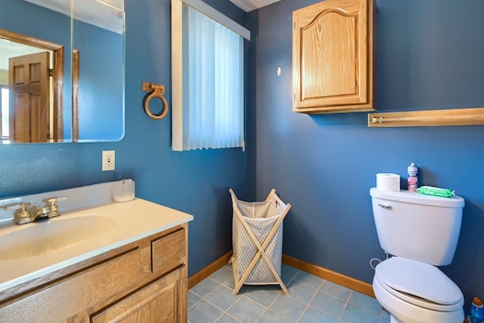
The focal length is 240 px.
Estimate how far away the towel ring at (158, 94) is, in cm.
154.3
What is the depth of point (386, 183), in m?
1.565
